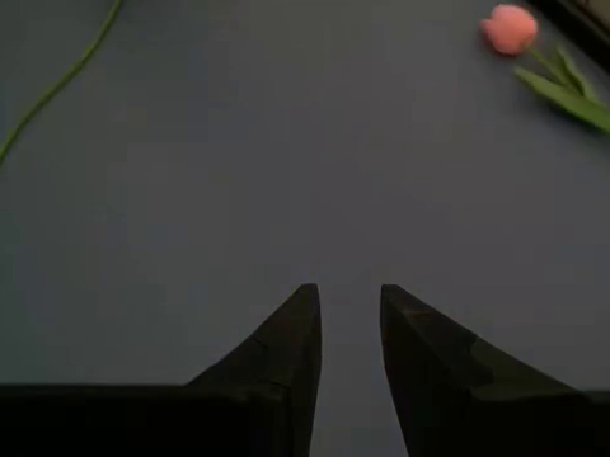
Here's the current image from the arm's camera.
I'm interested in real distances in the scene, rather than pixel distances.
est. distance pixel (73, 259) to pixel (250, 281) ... 129 millimeters
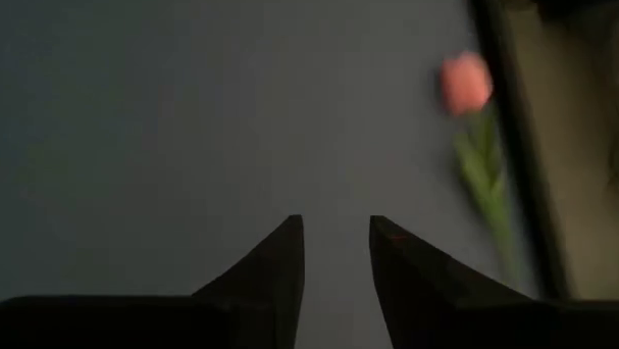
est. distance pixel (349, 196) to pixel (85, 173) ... 156 millimeters
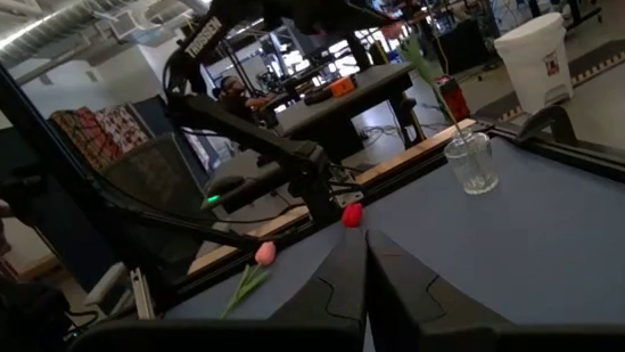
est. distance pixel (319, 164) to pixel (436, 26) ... 4562 millimeters
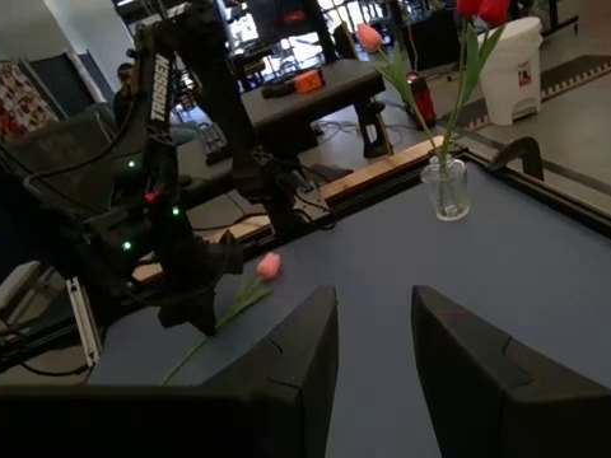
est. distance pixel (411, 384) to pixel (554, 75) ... 3798 millimeters
